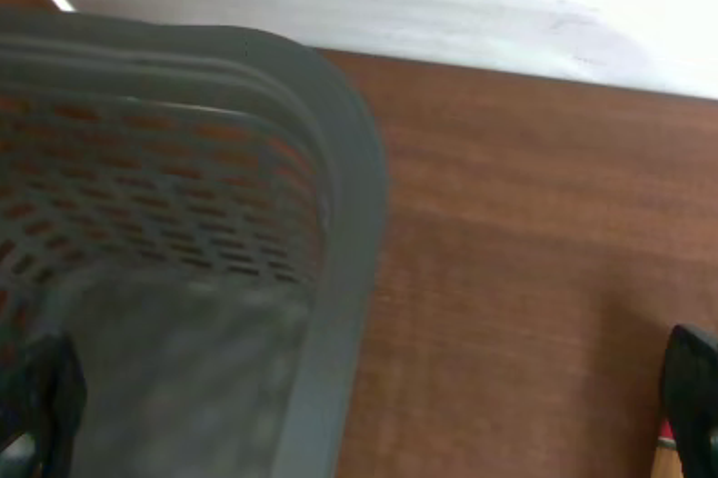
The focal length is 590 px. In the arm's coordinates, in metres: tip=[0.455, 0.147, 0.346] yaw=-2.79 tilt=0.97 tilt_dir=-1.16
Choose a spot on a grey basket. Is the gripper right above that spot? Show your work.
Grey basket: at (93, 177)
Where the gripper would land: (415, 456)
Gap right in the picture: about -0.172 m
Gap up in the picture: about 0.130 m
Picture right, in the arm's axes = (cos(yaw), sin(yaw)) = (cos(-2.79), sin(-2.79)) = (-0.939, -0.344)
Picture up, in the arm's axes = (-sin(yaw), cos(yaw)) = (0.344, -0.939)
Move = gap right * picture right + gap up * picture up = -0.172 * (-0.939, -0.344) + 0.130 * (0.344, -0.939) = (0.206, -0.063) m
Goal = tip + move = (0.455, 0.147) + (0.206, -0.063) = (0.661, 0.084) m
Distance to move = sqrt(0.206^2 + (-0.063)^2) = 0.215 m
Lined up (within 0.02 m)? 0.215 >= 0.02, so no
